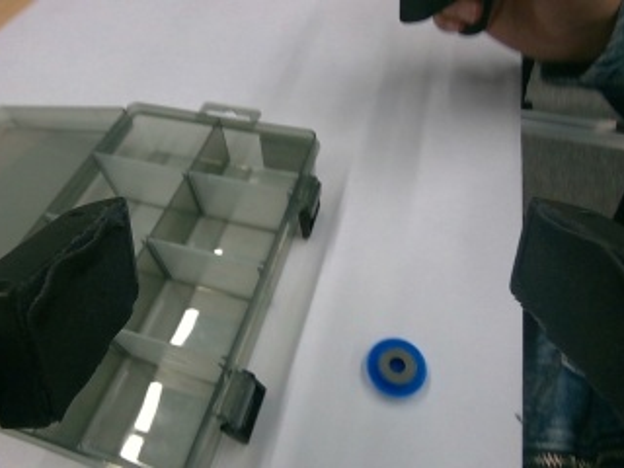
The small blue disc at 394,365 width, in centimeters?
2.8 centimeters.

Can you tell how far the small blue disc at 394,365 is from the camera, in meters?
0.211 meters.

